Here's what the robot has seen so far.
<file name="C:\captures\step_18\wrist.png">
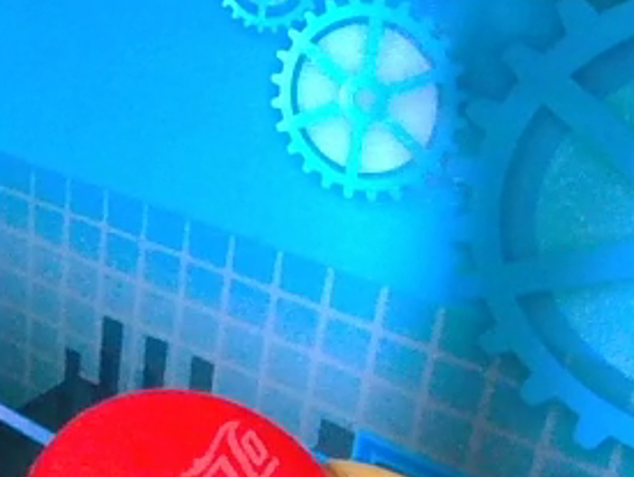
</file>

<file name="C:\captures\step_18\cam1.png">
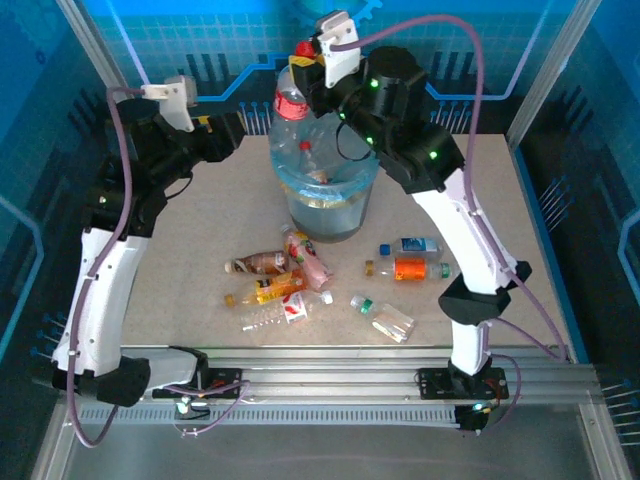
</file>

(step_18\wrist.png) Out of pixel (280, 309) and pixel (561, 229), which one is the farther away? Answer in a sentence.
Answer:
Of the two, pixel (280, 309) and pixel (561, 229), the farther is pixel (280, 309).
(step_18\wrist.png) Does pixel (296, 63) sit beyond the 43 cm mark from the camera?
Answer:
Yes.
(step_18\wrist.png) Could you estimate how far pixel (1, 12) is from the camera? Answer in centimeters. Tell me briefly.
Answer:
The depth at pixel (1, 12) is 66.4 cm.
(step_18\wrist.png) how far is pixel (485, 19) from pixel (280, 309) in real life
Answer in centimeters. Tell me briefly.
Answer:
The Euclidean distance from pixel (280, 309) to pixel (485, 19) measures 23.7 cm.
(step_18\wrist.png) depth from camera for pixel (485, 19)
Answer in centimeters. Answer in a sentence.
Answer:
Relative to the camera, pixel (485, 19) sits at a depth of 50.7 cm.
